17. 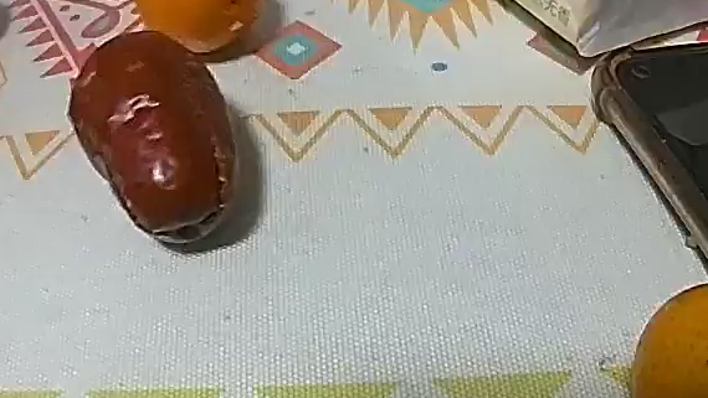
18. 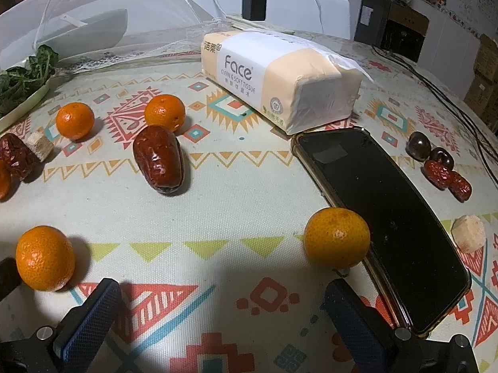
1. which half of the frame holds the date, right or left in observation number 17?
Left.
